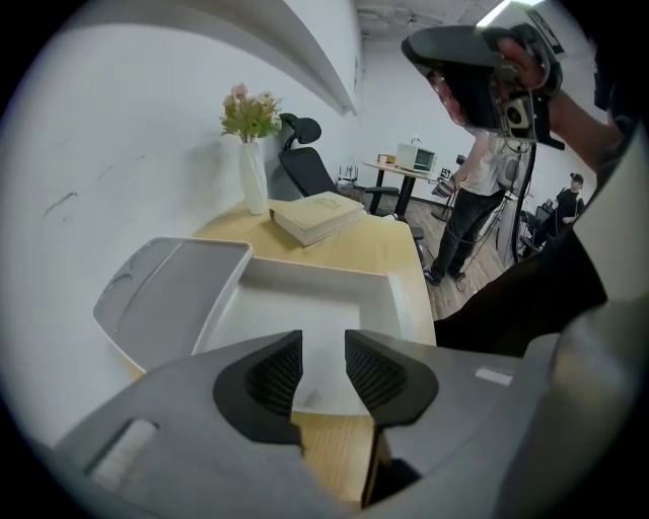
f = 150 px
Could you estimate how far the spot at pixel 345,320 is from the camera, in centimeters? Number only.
21.3

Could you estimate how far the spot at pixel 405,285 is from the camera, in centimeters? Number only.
28.3

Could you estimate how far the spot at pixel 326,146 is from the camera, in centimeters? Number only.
149.7

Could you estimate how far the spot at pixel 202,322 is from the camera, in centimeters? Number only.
12.4

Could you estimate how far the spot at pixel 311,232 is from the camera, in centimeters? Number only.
34.8

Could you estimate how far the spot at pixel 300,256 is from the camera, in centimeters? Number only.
33.4

